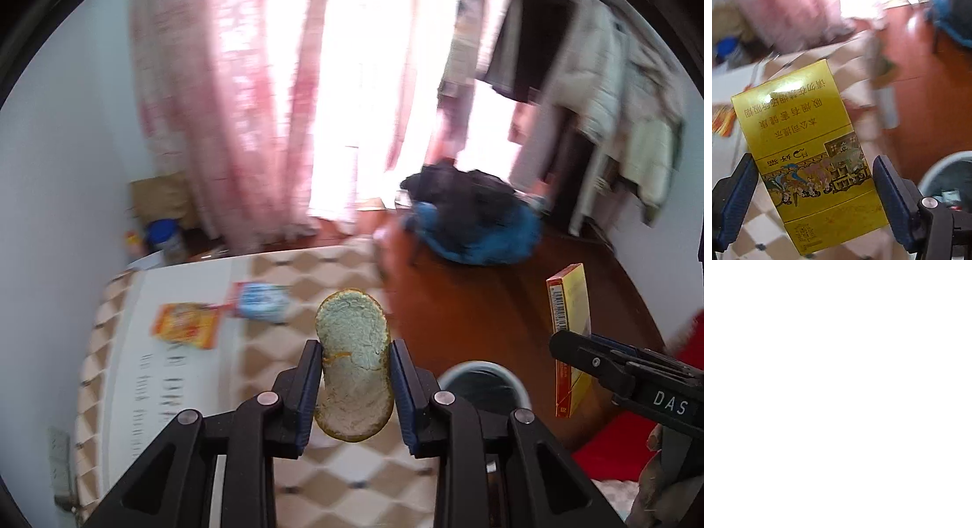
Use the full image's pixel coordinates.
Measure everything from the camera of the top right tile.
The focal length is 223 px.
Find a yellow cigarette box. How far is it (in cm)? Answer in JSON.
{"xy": [807, 162], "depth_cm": 11.2}
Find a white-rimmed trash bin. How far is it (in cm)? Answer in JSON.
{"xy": [966, 182], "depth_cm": 45.9}
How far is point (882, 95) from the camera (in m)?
0.611
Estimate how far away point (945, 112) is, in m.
0.716
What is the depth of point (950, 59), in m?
0.805
